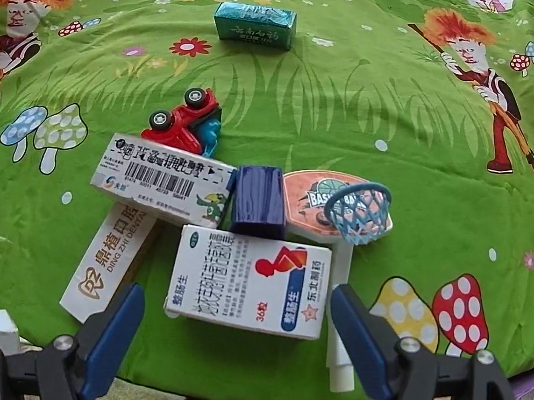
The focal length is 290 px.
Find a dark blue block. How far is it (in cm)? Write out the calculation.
Location: (257, 201)
Endpoints: (256, 236), (265, 167)
Apparent size = sqrt((265 - 256)^2 + (236 - 167)^2) = 70 px
True size ≈ 3.2 cm
Distance from the camera = focal length * true size / apparent size = 290 * 3.2 / 70 = 13.3 cm
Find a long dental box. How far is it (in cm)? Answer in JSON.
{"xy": [108, 260], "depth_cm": 14.8}
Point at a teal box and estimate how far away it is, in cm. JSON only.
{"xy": [255, 26], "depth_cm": 21.4}
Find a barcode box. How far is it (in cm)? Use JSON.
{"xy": [164, 180], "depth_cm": 13.8}
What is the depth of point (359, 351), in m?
0.08
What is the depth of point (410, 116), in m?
0.20
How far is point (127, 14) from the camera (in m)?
0.28
